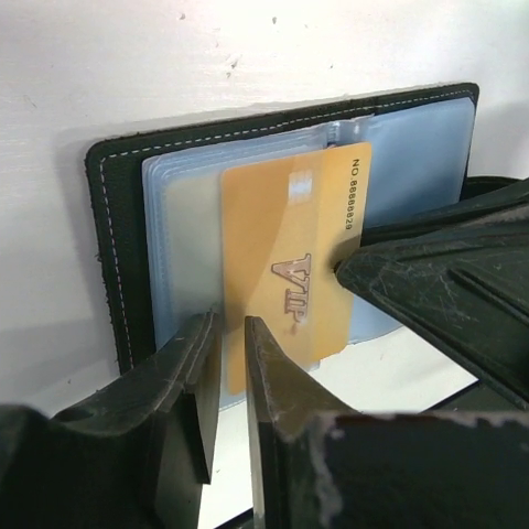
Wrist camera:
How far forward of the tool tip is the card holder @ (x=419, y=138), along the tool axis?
6.5 centimeters
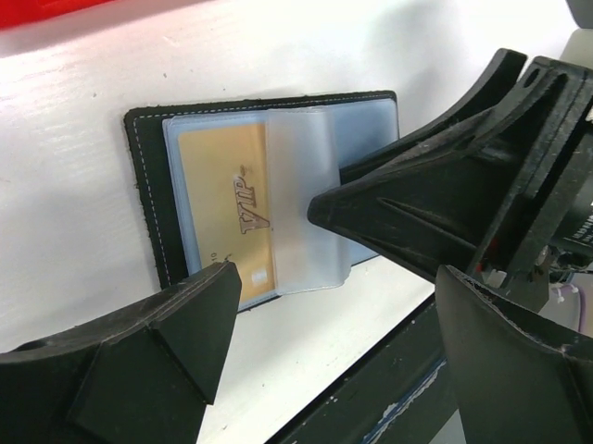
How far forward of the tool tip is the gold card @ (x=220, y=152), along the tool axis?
5.7 centimeters
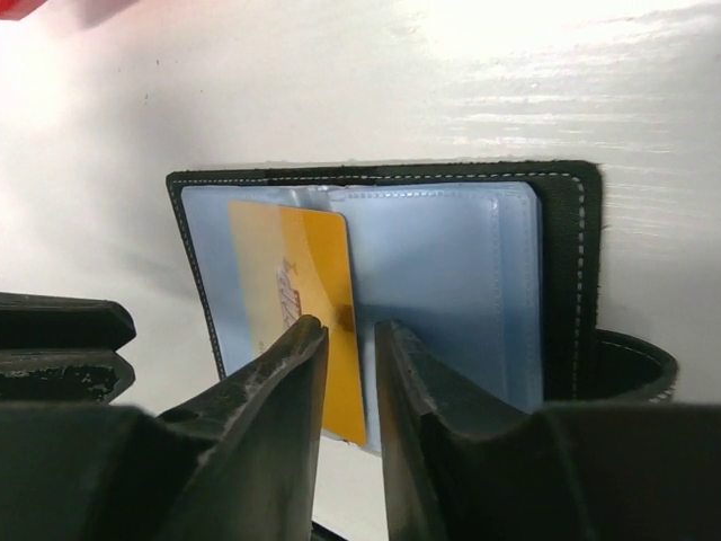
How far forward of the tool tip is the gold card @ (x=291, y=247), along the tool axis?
2.7 centimeters
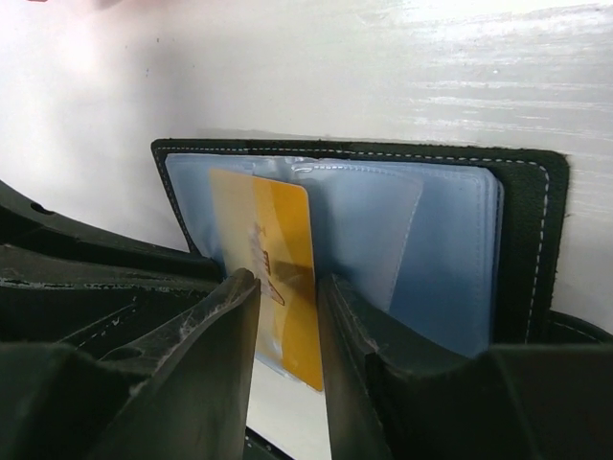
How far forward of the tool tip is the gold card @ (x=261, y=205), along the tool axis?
2.3 centimeters
